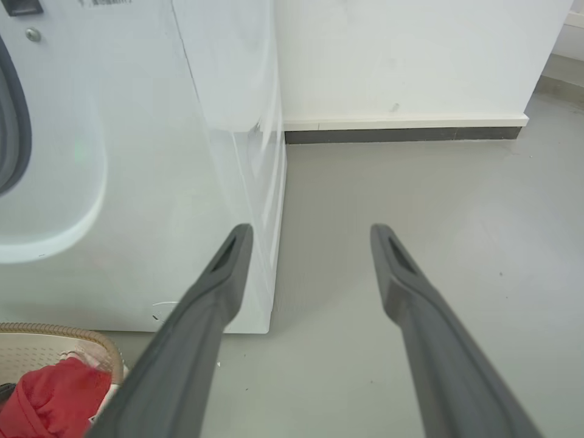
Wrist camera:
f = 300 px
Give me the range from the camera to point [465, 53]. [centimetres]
roughly 68.1 centimetres

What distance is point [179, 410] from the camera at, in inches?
roughly 2.3 inches

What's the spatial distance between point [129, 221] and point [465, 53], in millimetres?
roughly 795 millimetres

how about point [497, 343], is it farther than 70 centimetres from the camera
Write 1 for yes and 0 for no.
0

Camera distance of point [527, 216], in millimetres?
roughly 643 millimetres

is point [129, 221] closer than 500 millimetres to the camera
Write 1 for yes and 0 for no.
1

